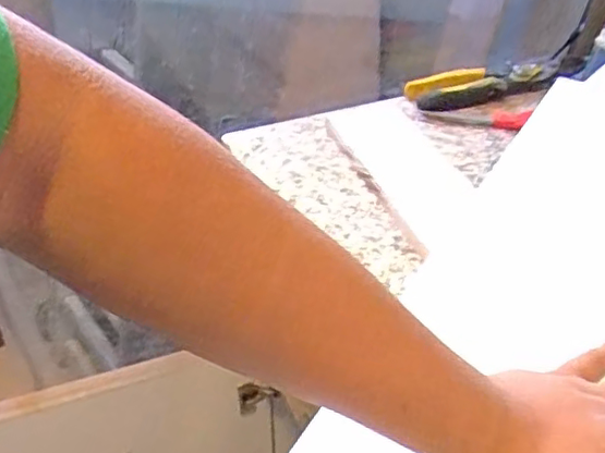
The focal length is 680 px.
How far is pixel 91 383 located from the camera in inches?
31.82

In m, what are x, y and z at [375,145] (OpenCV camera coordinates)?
(0.079, -0.087, 0.724)

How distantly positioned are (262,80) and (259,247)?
2.239 feet

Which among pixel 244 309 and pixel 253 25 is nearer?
pixel 244 309

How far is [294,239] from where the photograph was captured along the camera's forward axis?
0.962ft

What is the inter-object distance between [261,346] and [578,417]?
17.6 cm

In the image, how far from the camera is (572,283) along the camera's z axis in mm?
760

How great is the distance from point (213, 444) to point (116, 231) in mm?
761

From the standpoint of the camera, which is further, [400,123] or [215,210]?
[400,123]

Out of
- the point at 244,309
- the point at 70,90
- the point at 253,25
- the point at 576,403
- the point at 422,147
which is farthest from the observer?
the point at 253,25

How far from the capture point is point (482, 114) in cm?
74.7

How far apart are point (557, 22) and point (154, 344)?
739 millimetres

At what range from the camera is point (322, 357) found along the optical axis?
30.4cm

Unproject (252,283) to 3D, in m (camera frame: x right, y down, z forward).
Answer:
(-0.021, 0.024, 0.289)

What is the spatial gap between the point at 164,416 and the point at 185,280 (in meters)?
0.69

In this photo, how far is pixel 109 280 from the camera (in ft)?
0.91

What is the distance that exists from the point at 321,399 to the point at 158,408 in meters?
0.64

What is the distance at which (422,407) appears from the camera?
0.31 m

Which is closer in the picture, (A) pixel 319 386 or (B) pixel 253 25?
(A) pixel 319 386

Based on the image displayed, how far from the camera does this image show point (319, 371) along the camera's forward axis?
306 mm

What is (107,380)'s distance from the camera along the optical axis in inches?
32.16

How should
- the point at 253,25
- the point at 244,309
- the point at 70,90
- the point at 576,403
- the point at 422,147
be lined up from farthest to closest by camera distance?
the point at 253,25
the point at 422,147
the point at 576,403
the point at 244,309
the point at 70,90

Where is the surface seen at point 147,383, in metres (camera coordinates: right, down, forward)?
(-0.197, 0.201, 0.877)
